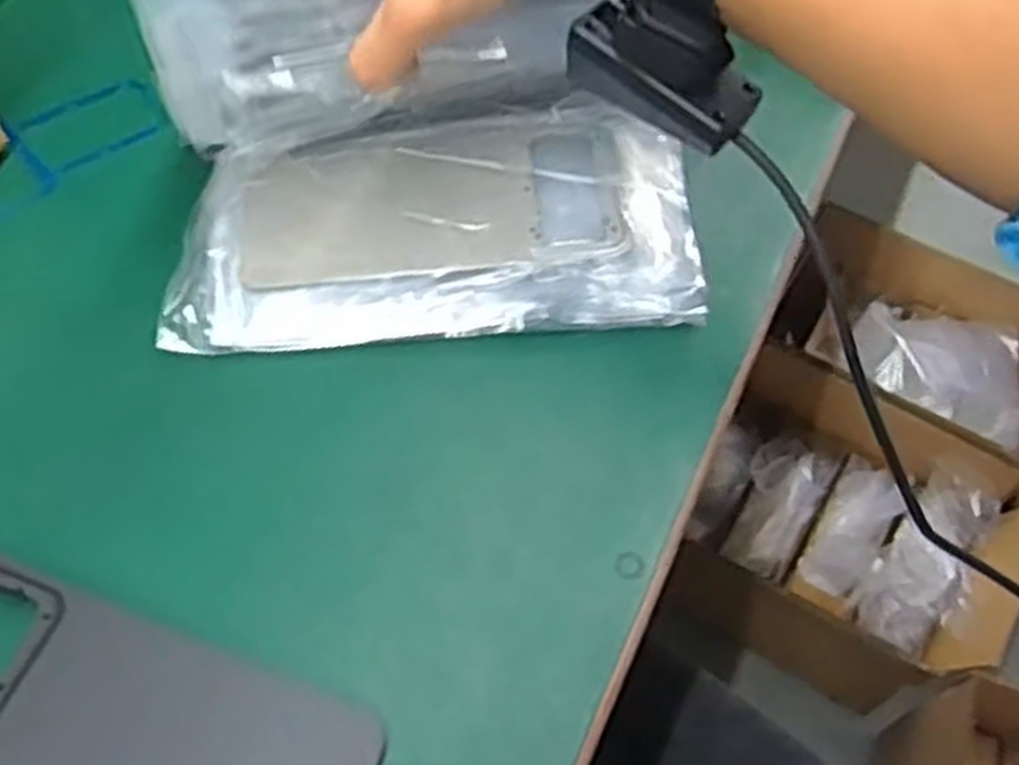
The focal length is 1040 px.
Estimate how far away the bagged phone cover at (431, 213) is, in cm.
43.0
